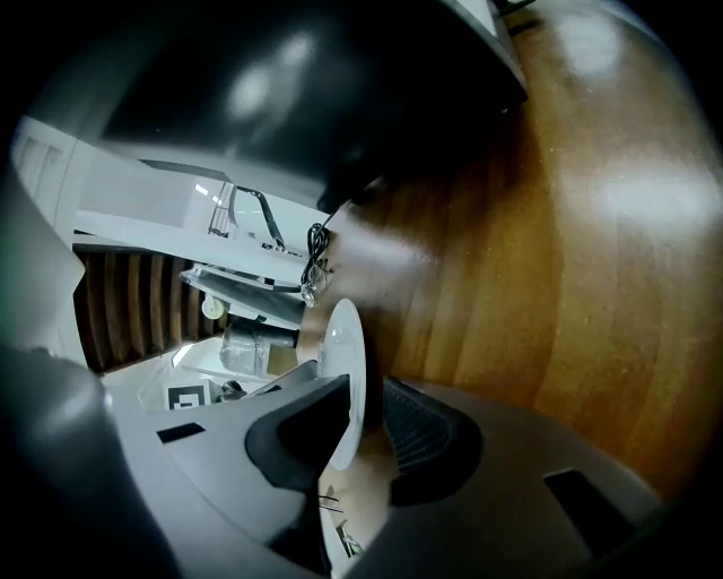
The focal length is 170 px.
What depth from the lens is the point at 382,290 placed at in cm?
15.5

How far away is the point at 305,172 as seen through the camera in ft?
0.611

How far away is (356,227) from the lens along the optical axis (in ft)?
0.835

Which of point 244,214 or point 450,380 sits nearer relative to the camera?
point 450,380

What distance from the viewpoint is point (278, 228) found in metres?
1.207

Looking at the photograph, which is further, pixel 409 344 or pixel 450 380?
pixel 409 344

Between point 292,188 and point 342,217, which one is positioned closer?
point 292,188

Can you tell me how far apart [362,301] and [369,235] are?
8.3 centimetres

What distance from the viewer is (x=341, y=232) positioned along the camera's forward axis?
12.58 inches

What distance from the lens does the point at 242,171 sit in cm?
20.0

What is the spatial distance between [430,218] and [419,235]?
0.61 inches

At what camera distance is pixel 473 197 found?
0.285 ft

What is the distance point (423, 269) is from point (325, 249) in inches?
12.98

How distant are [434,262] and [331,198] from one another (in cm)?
21.8

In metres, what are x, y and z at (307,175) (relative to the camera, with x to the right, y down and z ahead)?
(-0.075, -0.152, 0.194)

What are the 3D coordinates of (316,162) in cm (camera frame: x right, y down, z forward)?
(-5.3, -14.3, 15.9)

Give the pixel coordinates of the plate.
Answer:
(343, 350)

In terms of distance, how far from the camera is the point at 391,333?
13.1cm
